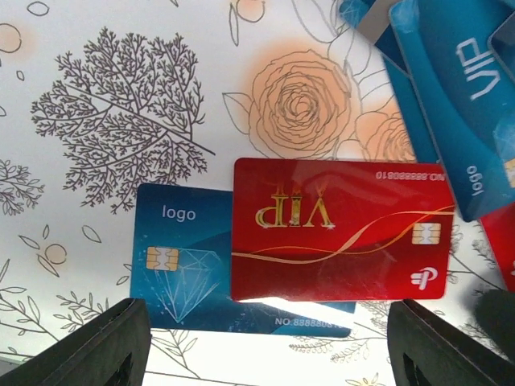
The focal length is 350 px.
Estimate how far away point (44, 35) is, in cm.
11.1
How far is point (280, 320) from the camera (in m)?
0.134
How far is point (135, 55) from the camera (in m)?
0.115
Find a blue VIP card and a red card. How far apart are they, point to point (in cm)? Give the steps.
Blue VIP card: at (183, 220), depth: about 12.4 cm
Red card: at (341, 229), depth: about 13.1 cm
Gap across the image: about 5.8 cm
Depth gap = 13.1 - 12.4 = 0.7 cm
Distance = sqrt(gap across the image^2 + depth gap^2) = sqrt(5.8^2 + 0.7^2) = 5.8 cm
